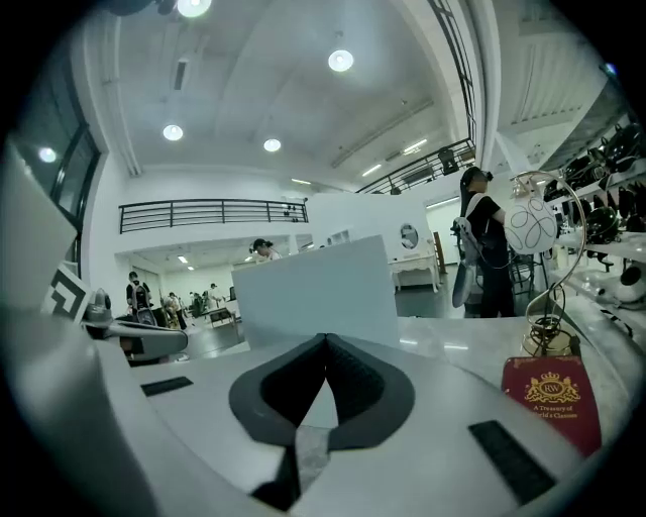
### Find the distance between the spot at pixel (x=213, y=234) and the camera.
[A] 7.4 metres [B] 3.6 metres
B

### Tell me by how much the spot at pixel (x=378, y=164) is farther from the camera than the spot at pixel (x=407, y=247).
[A] 3.8 metres [B] 1.8 metres [C] 2.6 metres
A

### Estimate the distance that separates the spot at pixel (x=341, y=182) and the spot at pixel (x=407, y=247).
[A] 6.0 metres [B] 9.9 metres
A

### Quick one: the spot at pixel (x=341, y=182) or the spot at pixel (x=324, y=197), which is farther out from the camera?
[A] the spot at pixel (x=324, y=197) [B] the spot at pixel (x=341, y=182)
B

### Between the spot at pixel (x=186, y=236) and the spot at pixel (x=441, y=312), which is nearer the lens?
[A] the spot at pixel (x=441, y=312) [B] the spot at pixel (x=186, y=236)
A

